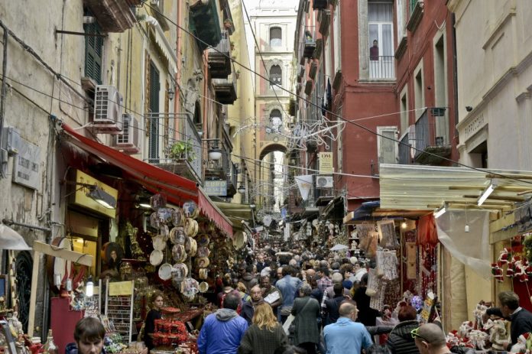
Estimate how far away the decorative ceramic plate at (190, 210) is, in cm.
1196.9
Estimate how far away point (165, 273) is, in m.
11.86
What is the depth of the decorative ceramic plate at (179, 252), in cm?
1171.9
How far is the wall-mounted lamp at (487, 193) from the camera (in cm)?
910.2
